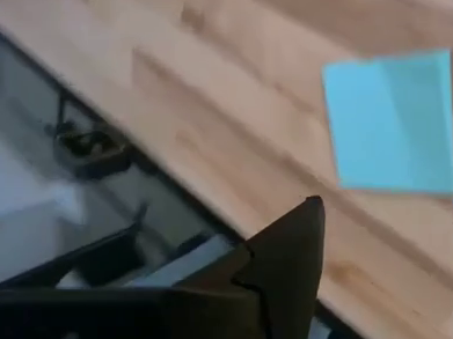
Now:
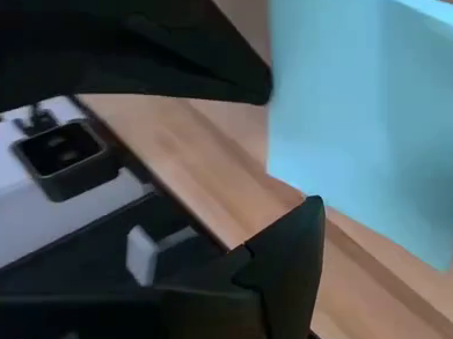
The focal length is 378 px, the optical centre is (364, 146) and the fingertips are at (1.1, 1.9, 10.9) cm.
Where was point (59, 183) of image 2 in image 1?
[86, 167]
